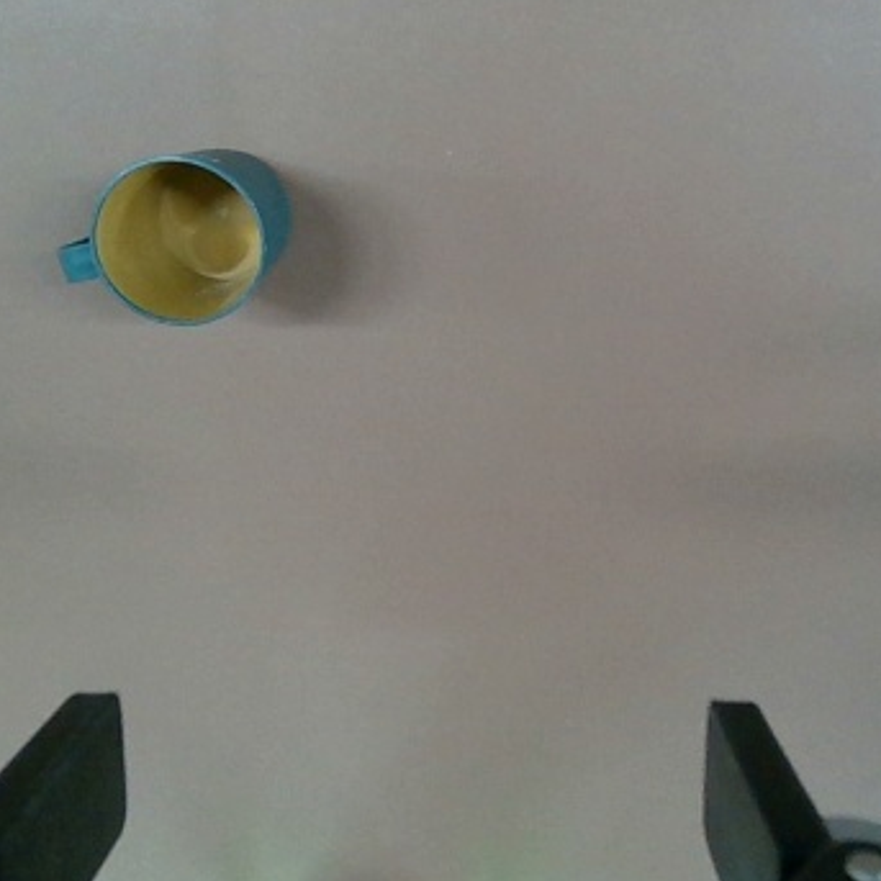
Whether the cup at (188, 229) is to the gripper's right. no
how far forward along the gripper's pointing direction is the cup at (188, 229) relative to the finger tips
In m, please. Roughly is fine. About 0.41 meters.
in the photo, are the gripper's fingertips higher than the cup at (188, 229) No.
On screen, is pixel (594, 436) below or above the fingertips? Above.
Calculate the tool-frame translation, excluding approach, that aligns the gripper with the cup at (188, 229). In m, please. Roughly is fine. Left by 0.15 meters and up by 0.09 meters.
